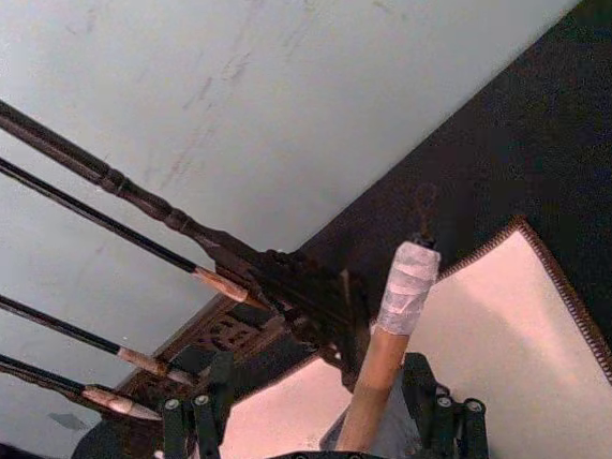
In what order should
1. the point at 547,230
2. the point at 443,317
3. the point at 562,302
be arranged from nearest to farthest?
the point at 562,302 → the point at 547,230 → the point at 443,317

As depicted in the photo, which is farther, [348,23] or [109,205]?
[109,205]

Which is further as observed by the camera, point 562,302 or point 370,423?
point 562,302

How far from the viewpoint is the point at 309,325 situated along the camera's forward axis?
0.896 feet

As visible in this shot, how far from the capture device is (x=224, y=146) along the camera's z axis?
0.398 metres

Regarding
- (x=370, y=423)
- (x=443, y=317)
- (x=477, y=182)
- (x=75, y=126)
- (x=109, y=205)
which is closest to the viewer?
(x=370, y=423)

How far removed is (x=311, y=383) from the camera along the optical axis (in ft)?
1.091

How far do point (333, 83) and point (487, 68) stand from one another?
12.6 cm

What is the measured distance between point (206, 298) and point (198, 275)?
30.7 centimetres

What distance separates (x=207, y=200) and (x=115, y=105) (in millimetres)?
125

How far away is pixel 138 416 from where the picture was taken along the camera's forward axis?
0.382 m

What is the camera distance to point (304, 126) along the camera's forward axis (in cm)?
38.4

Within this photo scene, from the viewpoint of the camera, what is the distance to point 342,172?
0.416 m

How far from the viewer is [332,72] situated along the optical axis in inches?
13.85

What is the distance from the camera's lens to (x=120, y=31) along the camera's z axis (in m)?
0.331

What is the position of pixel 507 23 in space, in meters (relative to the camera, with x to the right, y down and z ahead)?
(0.155, -0.159, 0.326)

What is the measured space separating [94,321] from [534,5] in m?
0.614

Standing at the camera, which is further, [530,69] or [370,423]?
[530,69]

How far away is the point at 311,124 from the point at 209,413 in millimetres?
294

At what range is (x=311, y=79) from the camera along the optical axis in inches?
14.02

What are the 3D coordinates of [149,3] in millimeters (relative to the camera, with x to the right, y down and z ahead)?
(-119, -171, 317)

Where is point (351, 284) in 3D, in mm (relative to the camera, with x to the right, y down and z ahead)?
(35, 43, 329)

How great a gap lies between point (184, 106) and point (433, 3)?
0.219m
